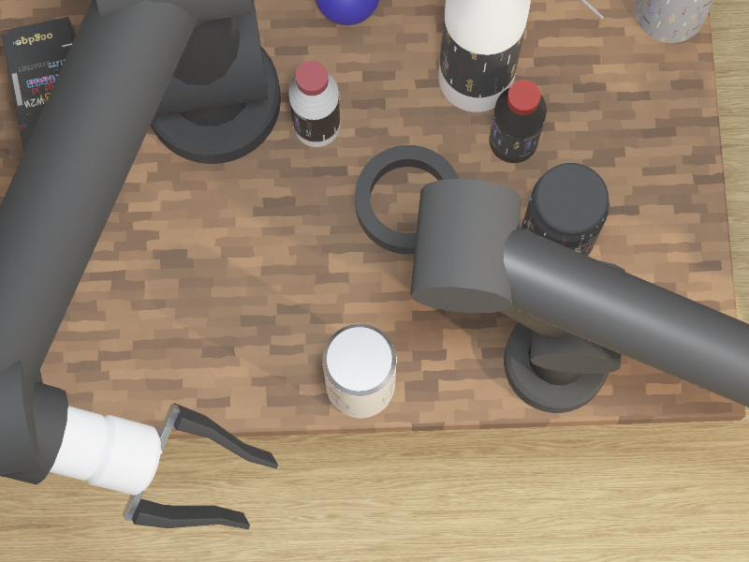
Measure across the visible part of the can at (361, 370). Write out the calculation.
Physical size ≈ 6.3 cm
Opposite edges: (324, 370), (395, 370)
Apparent size = 395 − 324 = 71 px
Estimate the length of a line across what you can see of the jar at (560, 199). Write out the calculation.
Physical size ≈ 7.1 cm
Opposite edges: (533, 188), (605, 218)
Apparent size = √((605 − 533)² + (218 − 188)²) = 78 px
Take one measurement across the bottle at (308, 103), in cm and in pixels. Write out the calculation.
Physical size ≈ 4.6 cm
Opposite edges: (290, 106), (338, 100)
Apparent size = √((338 − 290)² + (106 − 100)²) = 48 px
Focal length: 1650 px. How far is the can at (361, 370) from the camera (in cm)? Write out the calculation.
Distance = focal length × physical size ÷ apparent size = 1650 × 6.3 ÷ 71 = 146.4 cm
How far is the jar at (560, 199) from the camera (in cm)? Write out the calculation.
Distance = focal length × physical size ÷ apparent size = 1650 × 7.1 ÷ 78 = 150.2 cm
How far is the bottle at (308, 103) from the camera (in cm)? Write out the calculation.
Distance = focal length × physical size ÷ apparent size = 1650 × 4.6 ÷ 48 = 158.1 cm
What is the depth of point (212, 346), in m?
1.601
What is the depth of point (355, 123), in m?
1.658
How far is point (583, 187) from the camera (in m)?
1.493
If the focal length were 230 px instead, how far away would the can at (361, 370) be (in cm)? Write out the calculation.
Distance = focal length × physical size ÷ apparent size = 230 × 6.3 ÷ 71 = 20.4 cm
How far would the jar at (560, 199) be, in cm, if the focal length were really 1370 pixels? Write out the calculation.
Distance = focal length × physical size ÷ apparent size = 1370 × 7.1 ÷ 78 = 124.7 cm
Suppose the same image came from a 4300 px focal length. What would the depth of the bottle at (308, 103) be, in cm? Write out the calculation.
Distance = focal length × physical size ÷ apparent size = 4300 × 4.6 ÷ 48 = 412.1 cm
